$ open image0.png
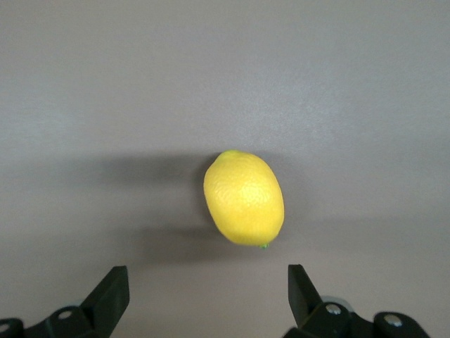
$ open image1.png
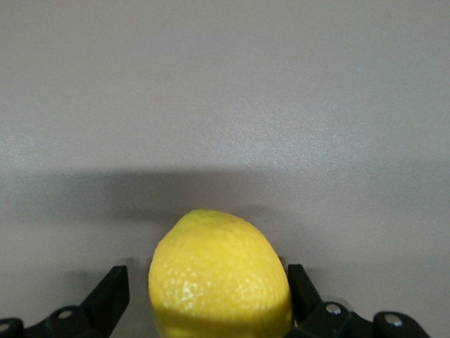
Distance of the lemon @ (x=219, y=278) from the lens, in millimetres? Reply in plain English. About 106 mm.
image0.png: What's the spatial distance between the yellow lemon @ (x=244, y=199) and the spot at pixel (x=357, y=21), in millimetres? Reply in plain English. Straight line: 194 mm.
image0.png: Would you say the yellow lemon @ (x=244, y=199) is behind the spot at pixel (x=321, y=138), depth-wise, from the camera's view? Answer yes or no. no
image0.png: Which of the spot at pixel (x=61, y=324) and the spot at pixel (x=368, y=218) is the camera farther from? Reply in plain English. It's the spot at pixel (x=368, y=218).
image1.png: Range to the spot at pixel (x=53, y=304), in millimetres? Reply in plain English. The depth is 155 mm.
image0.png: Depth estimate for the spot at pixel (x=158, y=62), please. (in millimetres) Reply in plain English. Estimated at 256 mm.
